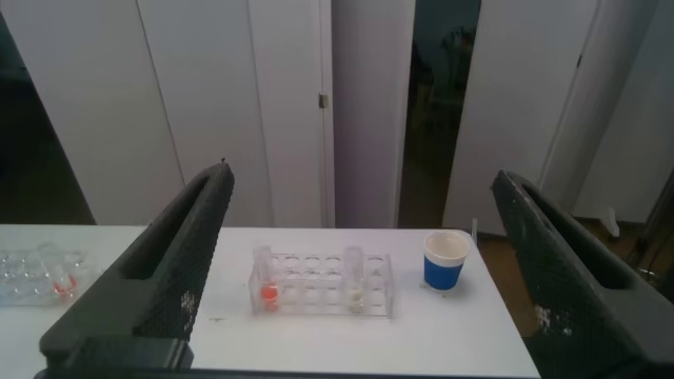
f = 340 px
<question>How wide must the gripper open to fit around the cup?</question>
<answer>~6.3 centimetres</answer>
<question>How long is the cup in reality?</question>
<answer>~10.2 centimetres</answer>
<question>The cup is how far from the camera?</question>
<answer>~60.6 centimetres</answer>
